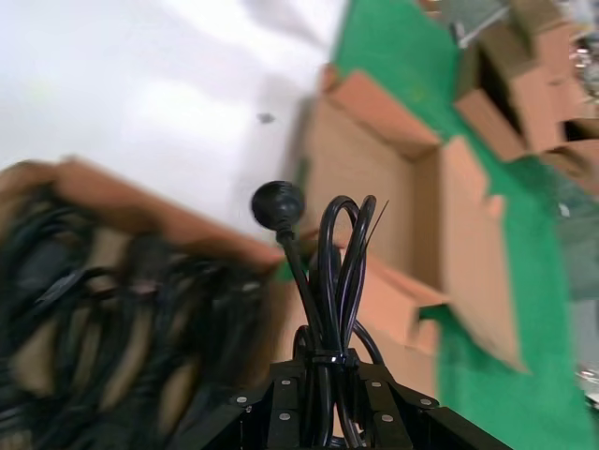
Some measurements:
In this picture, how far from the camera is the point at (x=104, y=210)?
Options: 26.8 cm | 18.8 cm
26.8 cm
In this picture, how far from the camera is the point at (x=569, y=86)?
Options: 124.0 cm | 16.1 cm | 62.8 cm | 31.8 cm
62.8 cm
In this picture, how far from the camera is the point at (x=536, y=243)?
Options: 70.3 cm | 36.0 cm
70.3 cm
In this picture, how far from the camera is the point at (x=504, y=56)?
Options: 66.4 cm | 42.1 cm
66.4 cm
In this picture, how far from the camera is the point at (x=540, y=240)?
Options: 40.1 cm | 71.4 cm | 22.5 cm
71.4 cm
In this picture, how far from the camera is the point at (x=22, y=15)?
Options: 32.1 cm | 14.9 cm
32.1 cm
